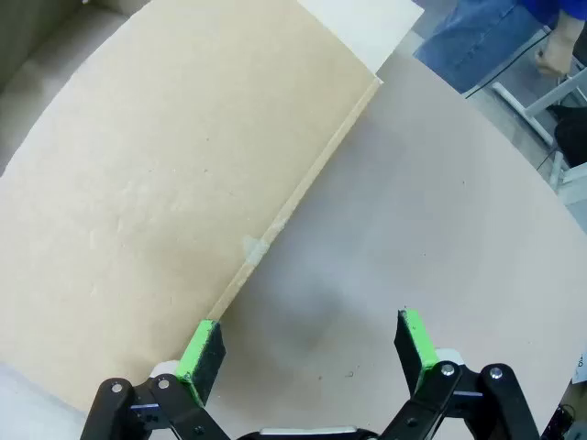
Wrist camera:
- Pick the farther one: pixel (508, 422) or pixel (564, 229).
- pixel (564, 229)
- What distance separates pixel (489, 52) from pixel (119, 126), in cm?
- 83.1 centimeters
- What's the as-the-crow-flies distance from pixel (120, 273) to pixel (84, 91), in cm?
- 8.2 centimeters
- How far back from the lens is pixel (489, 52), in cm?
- 63.3 centimeters
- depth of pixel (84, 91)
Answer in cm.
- 11.6 centimeters
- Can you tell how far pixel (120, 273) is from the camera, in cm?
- 12.8 centimeters
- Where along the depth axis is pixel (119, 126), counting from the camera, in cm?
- 12.4 centimeters
